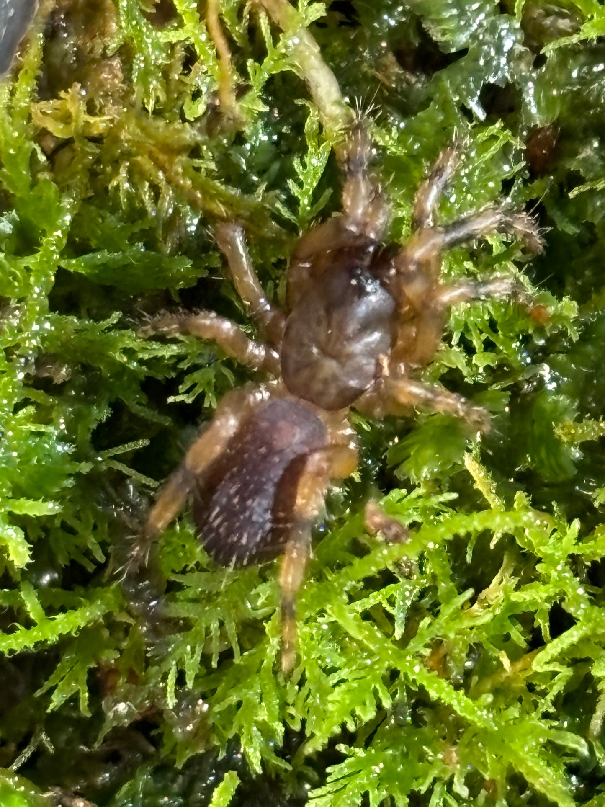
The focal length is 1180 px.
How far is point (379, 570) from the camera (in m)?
0.045
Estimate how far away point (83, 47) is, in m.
0.043
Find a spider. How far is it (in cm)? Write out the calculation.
Position in the image: (322, 370)
Opposite edges: (217, 560), (451, 148)
Span in the image = √((451 − 217)² + (560 − 148)²) = 474 px
True span ≈ 1.8 cm
Depth = focal length × true span ÷ span in the image = 1180 × 1.8 ÷ 474 = 4.5 cm
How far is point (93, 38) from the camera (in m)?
0.043
